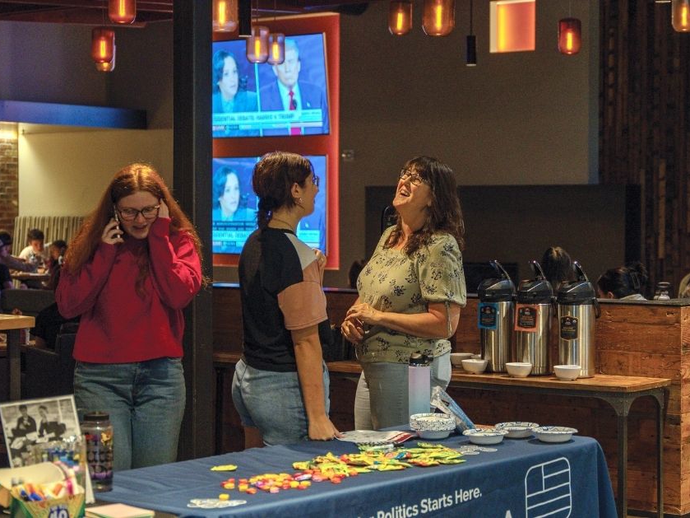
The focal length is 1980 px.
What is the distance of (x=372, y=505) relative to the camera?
15.8 feet

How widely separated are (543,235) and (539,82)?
1.63 metres

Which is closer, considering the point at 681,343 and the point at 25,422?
the point at 25,422

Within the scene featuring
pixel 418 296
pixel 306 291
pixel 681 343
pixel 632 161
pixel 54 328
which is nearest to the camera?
pixel 306 291

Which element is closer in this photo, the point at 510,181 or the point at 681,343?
the point at 681,343

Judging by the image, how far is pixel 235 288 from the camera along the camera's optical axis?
430 inches

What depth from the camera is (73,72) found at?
26041 millimetres

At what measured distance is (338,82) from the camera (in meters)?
20.9

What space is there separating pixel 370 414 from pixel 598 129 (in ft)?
38.5

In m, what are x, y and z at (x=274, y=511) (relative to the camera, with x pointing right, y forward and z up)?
(-0.16, 4.44, -0.57)

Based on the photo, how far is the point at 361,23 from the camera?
2044 centimetres

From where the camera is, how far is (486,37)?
62.2 ft

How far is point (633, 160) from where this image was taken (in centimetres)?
1798

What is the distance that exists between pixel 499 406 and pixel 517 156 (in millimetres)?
9108

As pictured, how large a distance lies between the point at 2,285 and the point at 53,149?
9.48 m

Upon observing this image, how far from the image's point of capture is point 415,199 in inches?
265

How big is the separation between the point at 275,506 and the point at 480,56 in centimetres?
1485

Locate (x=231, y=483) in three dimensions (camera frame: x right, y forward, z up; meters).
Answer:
(-0.28, 4.81, -0.54)

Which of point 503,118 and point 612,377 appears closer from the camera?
point 612,377

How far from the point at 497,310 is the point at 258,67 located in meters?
13.4

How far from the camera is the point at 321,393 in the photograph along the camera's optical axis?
18.7ft

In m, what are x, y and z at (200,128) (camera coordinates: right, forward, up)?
(-0.56, 7.63, 0.50)

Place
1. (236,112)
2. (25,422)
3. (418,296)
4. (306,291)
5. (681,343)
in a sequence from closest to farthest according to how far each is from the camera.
1. (25,422)
2. (306,291)
3. (418,296)
4. (681,343)
5. (236,112)
